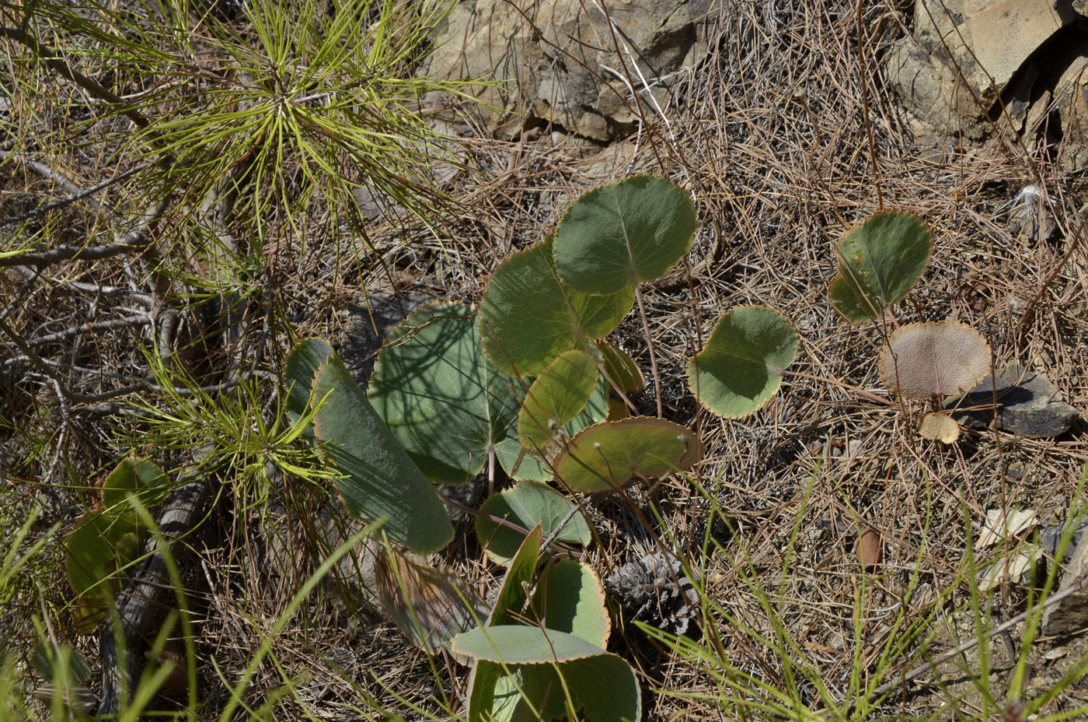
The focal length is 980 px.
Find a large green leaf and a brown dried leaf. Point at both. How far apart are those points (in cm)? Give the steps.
Large green leaf: pixel (377, 465), depth ≈ 61.1 cm
Brown dried leaf: pixel (933, 359), depth ≈ 62.0 cm
Difference in the image plane ≈ 35.6 cm
Depth difference = 62.0 − 61.1 = 0.9 cm
Distance = √(difference in the image plane² + depth difference²) = √(35.6² + 0.9²) = 35.6 cm
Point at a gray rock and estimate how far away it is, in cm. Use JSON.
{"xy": [1017, 405], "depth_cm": 61.9}
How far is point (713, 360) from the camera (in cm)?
65.3
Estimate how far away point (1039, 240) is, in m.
0.67
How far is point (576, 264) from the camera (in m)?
0.62
